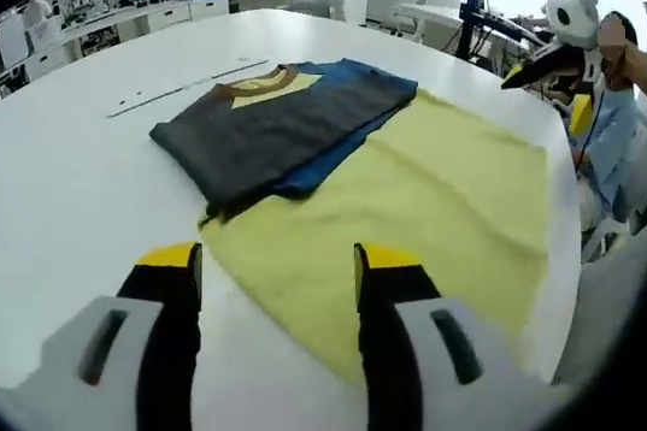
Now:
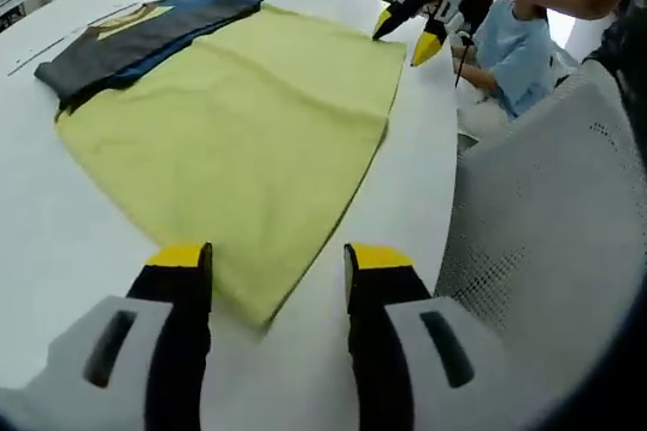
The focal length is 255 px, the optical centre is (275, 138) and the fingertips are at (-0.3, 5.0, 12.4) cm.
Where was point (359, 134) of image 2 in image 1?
[528, 272]
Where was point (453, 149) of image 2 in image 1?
[578, 268]
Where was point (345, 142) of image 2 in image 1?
[518, 282]
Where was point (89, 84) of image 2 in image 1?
[252, 189]
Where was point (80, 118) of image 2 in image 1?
[244, 235]
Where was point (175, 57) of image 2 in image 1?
[351, 159]
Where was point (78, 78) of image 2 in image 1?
[227, 168]
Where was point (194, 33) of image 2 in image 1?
[365, 126]
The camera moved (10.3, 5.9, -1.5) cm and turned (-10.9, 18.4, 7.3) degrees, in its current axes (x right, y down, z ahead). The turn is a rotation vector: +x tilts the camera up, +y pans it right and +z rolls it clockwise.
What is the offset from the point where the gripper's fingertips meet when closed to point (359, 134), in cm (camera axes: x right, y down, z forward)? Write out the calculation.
In image 1: (528, 272)
Lens distortion: too large to triangulate
Depth ~ 18.9 cm
Right of the camera ~ 6.5 cm
Down from the camera ~ -0.3 cm
From the fingertips = (right, down, depth) - fingertips = (6.5, -0.3, 18.9) - (-0.3, 5.0, 12.4) = (6.8, -5.3, 6.5) cm
Between the fingers? no
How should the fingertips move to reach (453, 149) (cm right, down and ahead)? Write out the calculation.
In image 1: (578, 268)
Lens distortion: too large to triangulate
Depth ~ 18.9 cm
Right of the camera ~ 16.1 cm
Down from the camera ~ 1.1 cm
From the fingertips = (right, down, depth) - fingertips = (16.1, 1.1, 18.9) - (-0.3, 5.0, 12.4) = (16.4, -3.9, 6.5) cm
Between the fingers? no
